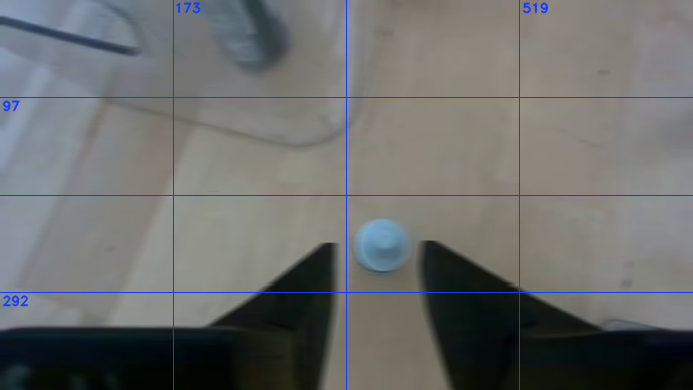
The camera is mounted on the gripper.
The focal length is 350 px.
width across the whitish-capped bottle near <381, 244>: 2.1 cm
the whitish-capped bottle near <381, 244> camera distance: 14.1 cm
